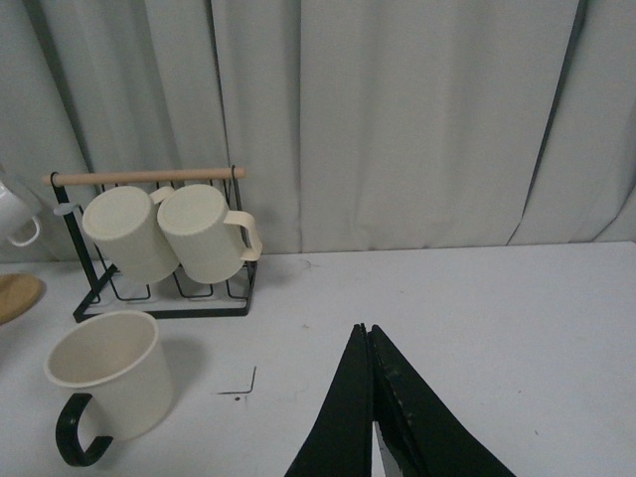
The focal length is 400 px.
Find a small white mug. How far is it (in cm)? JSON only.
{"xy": [120, 218], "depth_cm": 41.6}
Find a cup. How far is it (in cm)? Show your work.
Pixel: (109, 363)
Edge pixels: (90, 318), (120, 440)
Span in the image = √((120 - 90)² + (440 - 318)²) = 126 px
Actual span ≈ 11.3 cm
Depth = focal length × actual span / span in the image = 400 × 11.3 / 126 = 35.9 cm
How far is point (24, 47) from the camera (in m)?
0.447
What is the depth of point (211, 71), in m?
0.457
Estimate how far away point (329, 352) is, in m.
0.457
